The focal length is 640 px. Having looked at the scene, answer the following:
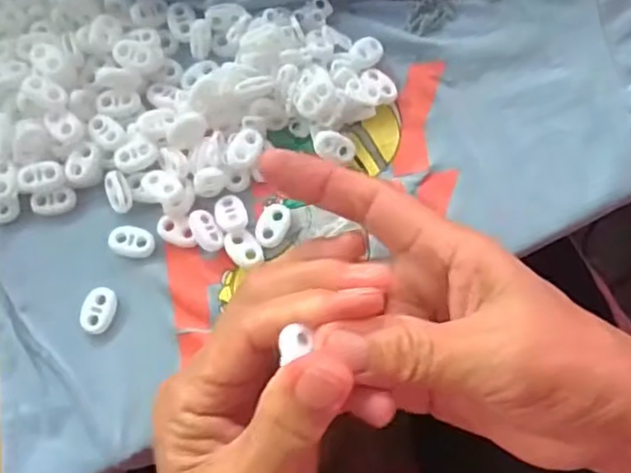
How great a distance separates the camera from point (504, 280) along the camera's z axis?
0.226 meters

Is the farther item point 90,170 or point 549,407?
point 90,170

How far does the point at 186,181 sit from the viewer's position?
0.328m

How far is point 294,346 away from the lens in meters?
0.213

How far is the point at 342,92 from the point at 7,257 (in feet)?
0.624

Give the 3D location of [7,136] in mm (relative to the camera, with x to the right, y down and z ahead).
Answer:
(-155, -51, 327)

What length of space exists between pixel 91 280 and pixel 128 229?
31 millimetres

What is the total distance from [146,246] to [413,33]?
0.596ft

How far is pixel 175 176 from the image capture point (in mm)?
327

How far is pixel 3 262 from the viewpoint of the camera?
0.332m

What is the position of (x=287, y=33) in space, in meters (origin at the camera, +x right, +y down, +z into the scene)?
(-0.015, -0.109, 0.339)

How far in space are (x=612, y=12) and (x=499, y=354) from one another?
23.4cm

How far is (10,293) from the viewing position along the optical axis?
1.078 feet

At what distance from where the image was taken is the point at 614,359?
0.217 metres

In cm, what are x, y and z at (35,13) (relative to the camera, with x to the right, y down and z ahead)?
(-14.9, -11.9, 34.0)

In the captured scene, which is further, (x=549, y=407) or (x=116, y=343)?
(x=116, y=343)

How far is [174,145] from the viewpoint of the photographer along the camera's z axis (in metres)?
0.333

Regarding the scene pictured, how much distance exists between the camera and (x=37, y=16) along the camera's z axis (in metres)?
0.340

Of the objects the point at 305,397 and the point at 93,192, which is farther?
the point at 93,192

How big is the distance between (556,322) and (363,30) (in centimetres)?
19.9

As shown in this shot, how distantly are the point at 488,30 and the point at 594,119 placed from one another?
0.244 ft
